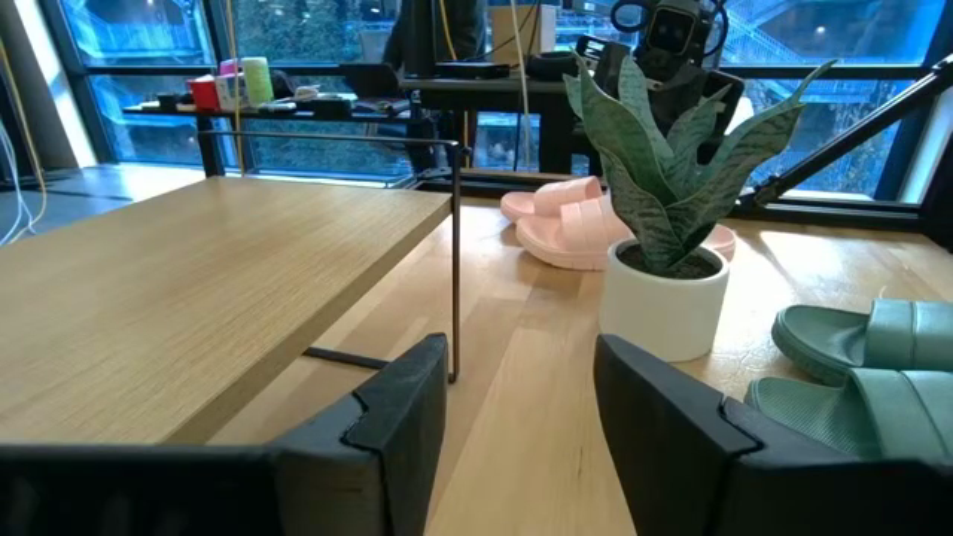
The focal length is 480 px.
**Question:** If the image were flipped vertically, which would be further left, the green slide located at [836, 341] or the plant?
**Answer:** the plant

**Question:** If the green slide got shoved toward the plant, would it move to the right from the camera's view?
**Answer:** no

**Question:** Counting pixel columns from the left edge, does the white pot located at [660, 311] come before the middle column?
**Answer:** no

